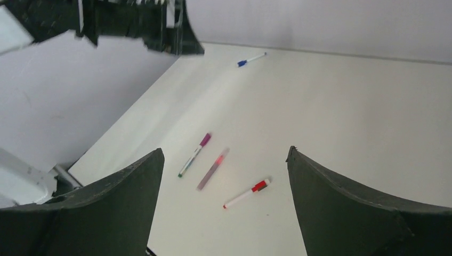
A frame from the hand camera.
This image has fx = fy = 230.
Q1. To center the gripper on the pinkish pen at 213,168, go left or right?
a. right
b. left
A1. b. left

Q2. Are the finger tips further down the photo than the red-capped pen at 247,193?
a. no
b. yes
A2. a. no

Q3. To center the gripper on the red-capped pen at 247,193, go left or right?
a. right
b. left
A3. a. right

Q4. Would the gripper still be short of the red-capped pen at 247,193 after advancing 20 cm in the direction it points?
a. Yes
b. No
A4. b. No

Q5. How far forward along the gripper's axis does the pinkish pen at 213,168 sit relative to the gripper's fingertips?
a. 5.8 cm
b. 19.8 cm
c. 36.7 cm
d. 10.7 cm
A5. b. 19.8 cm

